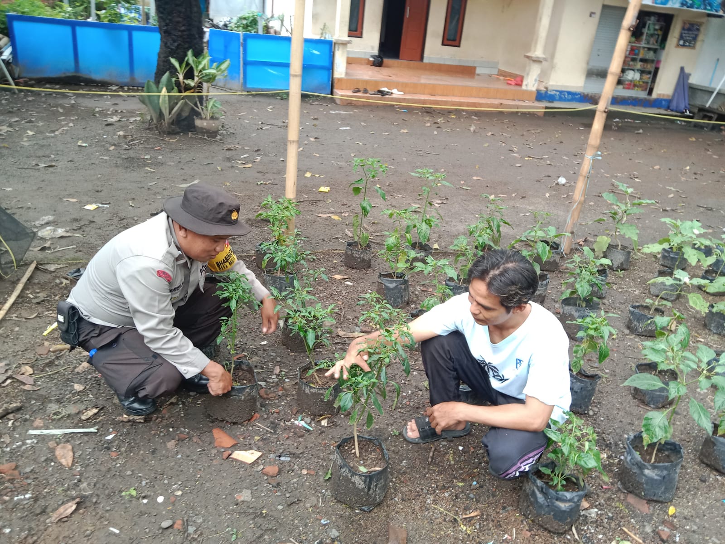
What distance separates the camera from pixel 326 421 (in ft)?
10.2

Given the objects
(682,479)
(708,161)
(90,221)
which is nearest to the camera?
(682,479)

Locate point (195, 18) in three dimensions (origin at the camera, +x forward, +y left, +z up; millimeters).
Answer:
(8070, 2435, 3696)

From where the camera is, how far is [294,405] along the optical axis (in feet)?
10.5

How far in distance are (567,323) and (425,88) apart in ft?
29.5

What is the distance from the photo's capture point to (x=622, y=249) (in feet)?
17.1

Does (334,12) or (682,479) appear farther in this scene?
(334,12)

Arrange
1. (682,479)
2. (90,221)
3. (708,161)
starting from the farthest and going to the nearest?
(708,161) > (90,221) > (682,479)

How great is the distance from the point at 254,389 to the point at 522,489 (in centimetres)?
145

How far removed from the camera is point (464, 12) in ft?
45.1

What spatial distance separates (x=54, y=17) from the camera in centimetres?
1037

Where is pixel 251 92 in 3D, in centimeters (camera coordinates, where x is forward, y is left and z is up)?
(1116, 223, 362)

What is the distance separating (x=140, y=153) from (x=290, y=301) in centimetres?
507

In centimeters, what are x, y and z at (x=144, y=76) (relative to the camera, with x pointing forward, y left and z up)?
(1134, 446, 400)

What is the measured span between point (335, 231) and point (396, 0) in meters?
13.8

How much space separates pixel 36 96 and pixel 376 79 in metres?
6.39

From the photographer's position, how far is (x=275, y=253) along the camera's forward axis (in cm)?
387

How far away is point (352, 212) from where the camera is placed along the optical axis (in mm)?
5969

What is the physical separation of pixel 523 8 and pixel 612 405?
486 inches

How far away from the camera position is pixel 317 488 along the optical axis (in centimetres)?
268

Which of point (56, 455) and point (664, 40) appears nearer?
point (56, 455)

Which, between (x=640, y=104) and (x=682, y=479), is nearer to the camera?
(x=682, y=479)

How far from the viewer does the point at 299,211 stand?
429cm
